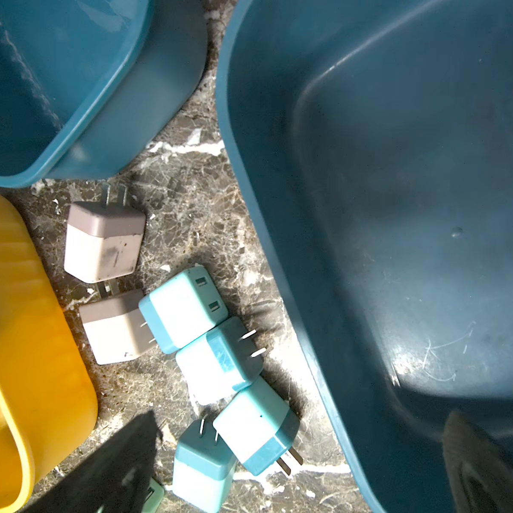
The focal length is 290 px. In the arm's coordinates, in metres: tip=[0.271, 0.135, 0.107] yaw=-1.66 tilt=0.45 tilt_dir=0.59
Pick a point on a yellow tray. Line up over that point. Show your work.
Yellow tray: at (7, 415)
Spot straight below the gripper: (316, 381)
Error right in the picture ≈ -0.207 m
Error up in the picture ≈ -0.057 m
Picture right, in the arm's axes = (cos(yaw), sin(yaw)) = (cos(-1.66), sin(-1.66)) = (-0.089, -0.996)
Picture up, in the arm's axes = (-sin(yaw), cos(yaw)) = (0.996, -0.089)
Move = error right · picture right + error up · picture up = -0.207 · (-0.089, -0.996) + (-0.057) · (0.996, -0.089) = (-0.038, 0.211) m
New position = tip + move = (0.271, 0.135) + (-0.038, 0.211) = (0.233, 0.346) m
Distance to move = √((-0.038)² + 0.211²) = 0.214 m
Already lined up (within 0.02 m)? 0.214 ≥ 0.02, so no
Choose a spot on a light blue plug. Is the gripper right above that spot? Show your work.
Light blue plug: at (184, 308)
Spot straight below the gripper: (316, 381)
Error right in the picture ≈ -0.097 m
Error up in the picture ≈ 0.010 m
Picture right, in the arm's axes = (cos(yaw), sin(yaw)) = (cos(-1.66), sin(-1.66)) = (-0.089, -0.996)
Picture up, in the arm's axes = (-sin(yaw), cos(yaw)) = (0.996, -0.089)
Move = error right · picture right + error up · picture up = -0.097 · (-0.089, -0.996) + 0.010 · (0.996, -0.089) = (0.019, 0.096) m
New position = tip + move = (0.271, 0.135) + (0.019, 0.096) = (0.290, 0.231) m
Distance to move = √(0.019² + 0.096²) = 0.098 m
Lined up (within 0.02 m)? 0.098 ≥ 0.02, so no
